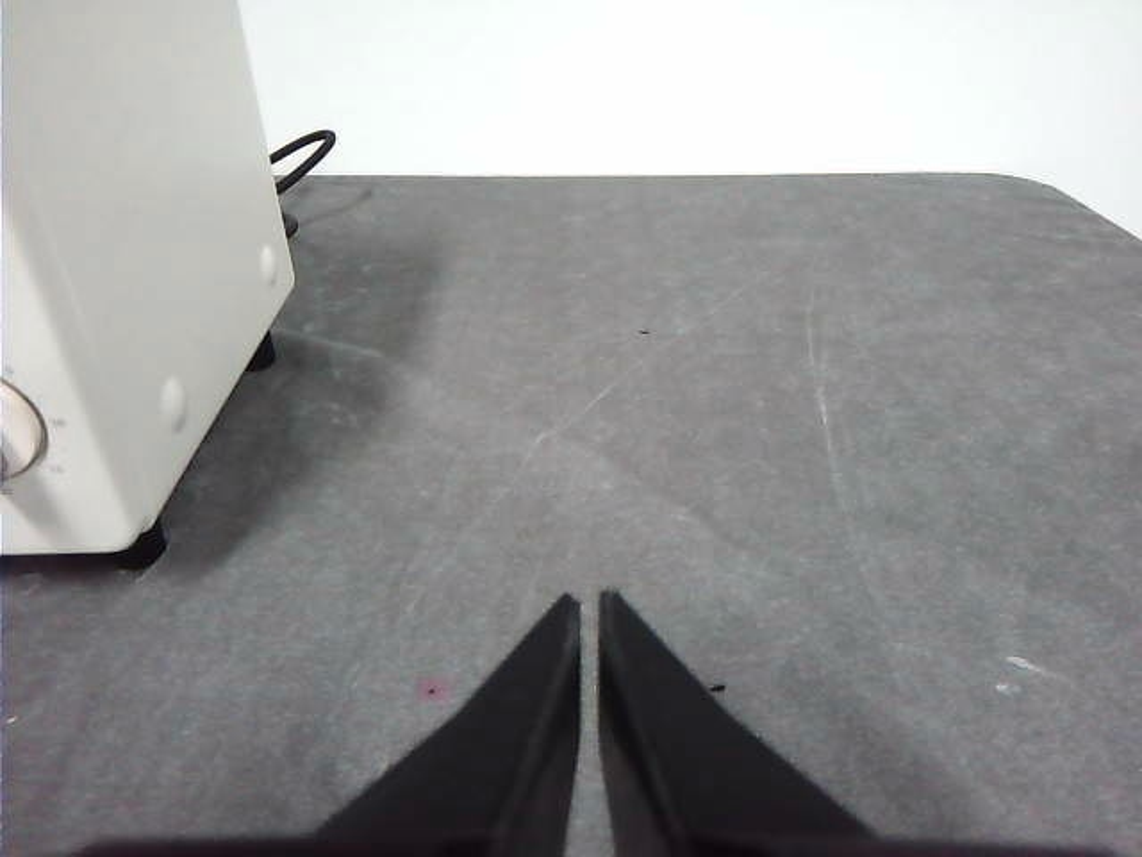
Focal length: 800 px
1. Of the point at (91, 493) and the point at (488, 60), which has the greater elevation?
The point at (488, 60).
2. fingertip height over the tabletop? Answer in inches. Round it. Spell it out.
Four inches.
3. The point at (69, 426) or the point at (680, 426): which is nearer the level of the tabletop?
The point at (680, 426).
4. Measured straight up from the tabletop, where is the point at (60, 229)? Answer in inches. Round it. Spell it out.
Five inches.
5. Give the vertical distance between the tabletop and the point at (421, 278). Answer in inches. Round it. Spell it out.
Zero inches.
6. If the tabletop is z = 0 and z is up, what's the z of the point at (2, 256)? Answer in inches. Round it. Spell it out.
Five inches.
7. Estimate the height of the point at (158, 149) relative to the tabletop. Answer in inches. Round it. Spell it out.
Five inches.
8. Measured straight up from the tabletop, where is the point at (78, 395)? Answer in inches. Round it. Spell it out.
Three inches.
